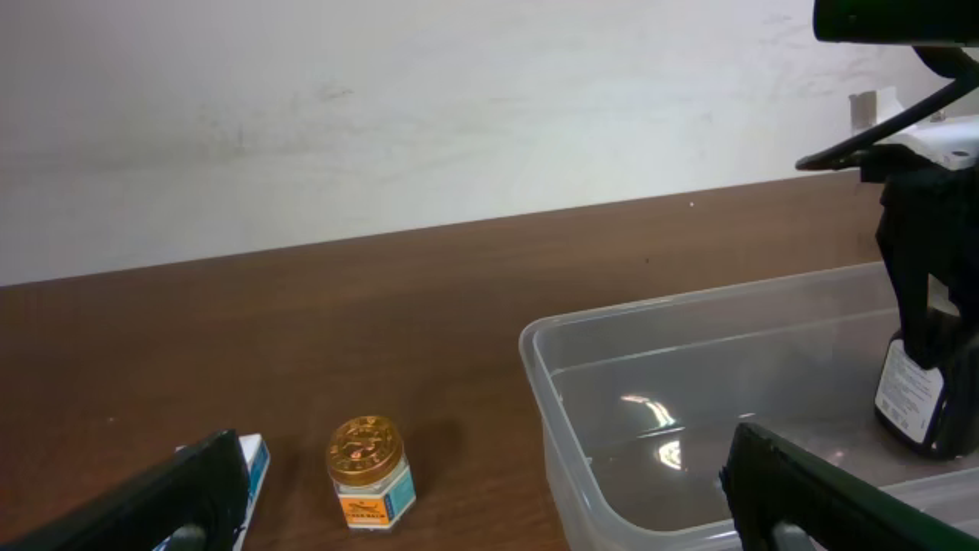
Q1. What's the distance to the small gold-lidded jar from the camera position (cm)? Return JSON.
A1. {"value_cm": 24.6}

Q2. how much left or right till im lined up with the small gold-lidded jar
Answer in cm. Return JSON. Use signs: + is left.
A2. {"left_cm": 6.0}

